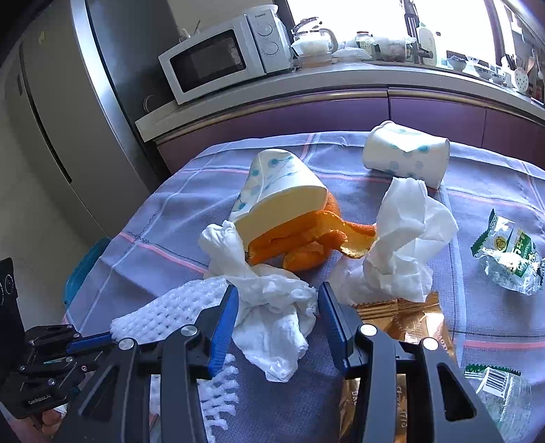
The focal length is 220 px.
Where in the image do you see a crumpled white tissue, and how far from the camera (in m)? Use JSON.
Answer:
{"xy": [276, 317], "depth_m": 0.113}

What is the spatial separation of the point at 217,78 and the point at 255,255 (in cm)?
76.1

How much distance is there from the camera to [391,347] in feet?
0.20

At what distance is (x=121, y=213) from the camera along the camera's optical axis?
77.3cm

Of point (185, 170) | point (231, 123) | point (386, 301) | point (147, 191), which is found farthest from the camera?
point (147, 191)

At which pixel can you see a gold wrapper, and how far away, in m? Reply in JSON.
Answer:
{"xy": [410, 314], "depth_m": 0.098}

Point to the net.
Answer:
(170, 310)

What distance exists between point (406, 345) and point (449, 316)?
66 mm

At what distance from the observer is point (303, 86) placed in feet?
1.52

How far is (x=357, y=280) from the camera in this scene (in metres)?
0.12

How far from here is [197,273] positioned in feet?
0.59

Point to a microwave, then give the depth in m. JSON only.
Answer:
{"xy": [223, 63], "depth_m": 0.599}

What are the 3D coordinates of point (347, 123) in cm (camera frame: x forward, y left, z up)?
(50.4, -19.2, 26.0)

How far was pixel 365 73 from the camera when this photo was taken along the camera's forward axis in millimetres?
404

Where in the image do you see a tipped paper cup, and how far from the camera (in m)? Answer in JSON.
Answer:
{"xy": [279, 197], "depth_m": 0.143}

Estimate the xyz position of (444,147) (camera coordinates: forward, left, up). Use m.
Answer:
(0.146, -0.159, 0.073)

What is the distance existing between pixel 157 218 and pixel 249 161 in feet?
0.51

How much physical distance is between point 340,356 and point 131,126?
2.677 ft

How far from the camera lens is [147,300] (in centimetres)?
16.7

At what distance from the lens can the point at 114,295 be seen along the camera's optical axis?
183 mm

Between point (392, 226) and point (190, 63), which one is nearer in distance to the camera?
point (392, 226)

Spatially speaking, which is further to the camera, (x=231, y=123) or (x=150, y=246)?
(x=231, y=123)
